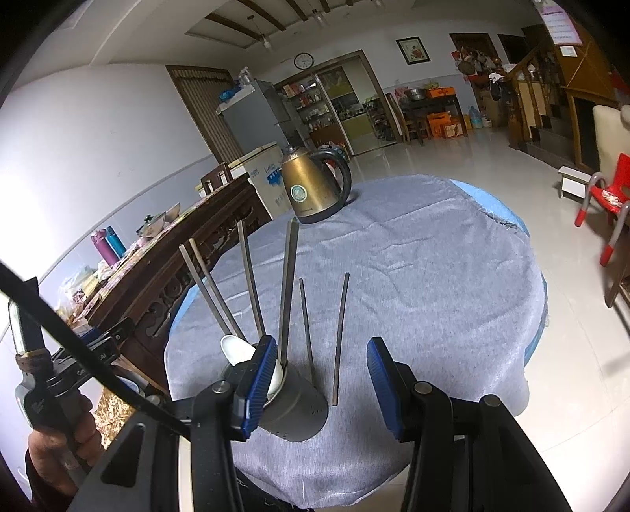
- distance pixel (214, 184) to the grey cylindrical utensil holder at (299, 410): 1749 mm.
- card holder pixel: Not in this picture.
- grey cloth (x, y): (414, 275)
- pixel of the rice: Rice not visible.
